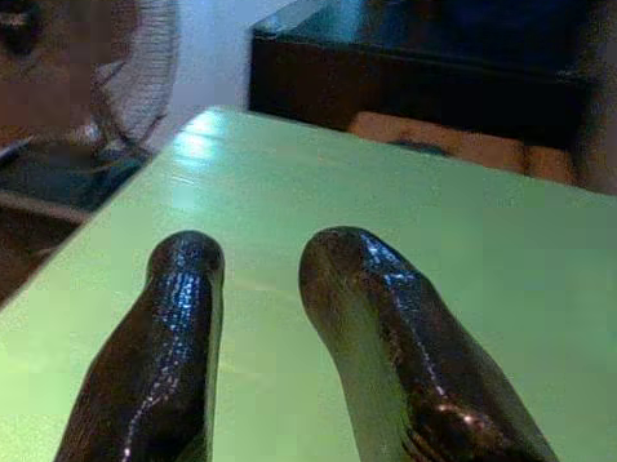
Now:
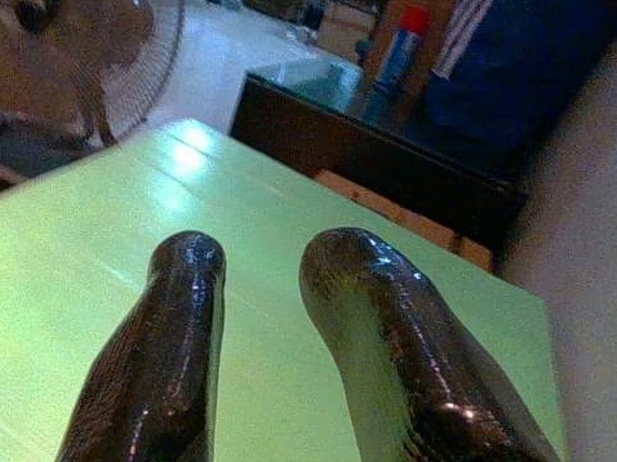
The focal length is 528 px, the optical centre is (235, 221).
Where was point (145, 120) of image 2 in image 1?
[163, 117]
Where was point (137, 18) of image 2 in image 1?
[120, 6]
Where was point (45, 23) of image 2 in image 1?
[31, 43]
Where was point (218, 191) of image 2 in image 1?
[266, 180]
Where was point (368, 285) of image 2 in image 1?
on the gripper
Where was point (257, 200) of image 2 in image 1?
[310, 178]
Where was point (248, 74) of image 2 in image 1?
[251, 32]
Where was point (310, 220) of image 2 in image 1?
[373, 184]
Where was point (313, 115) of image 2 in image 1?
[331, 56]
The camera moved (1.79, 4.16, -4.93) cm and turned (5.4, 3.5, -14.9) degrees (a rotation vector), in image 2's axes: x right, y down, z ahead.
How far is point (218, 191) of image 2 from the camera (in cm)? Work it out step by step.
In image 1: (266, 180)
Lens distortion: small
With the camera's turn undone = (266, 180) rotated by (-5.4, -3.5, 14.9) degrees = (237, 234)
Parallax in y = 234 - 191 = 43 px
Pixels from centre = 234 - 221 = 13 px
Depth = (focal length × move down - pixels from centre × move ahead) / parallax = (528 × 4.16 - 13 × (-4.93)) / 43 = (2196.48 - (-64.09)) / 43 = 2260.57 / 43 = 52.6 cm
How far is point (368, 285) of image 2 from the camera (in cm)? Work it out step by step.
In image 1: it moves with the camera, so can't triangulate
Depth by eye ≈ 8.0 cm
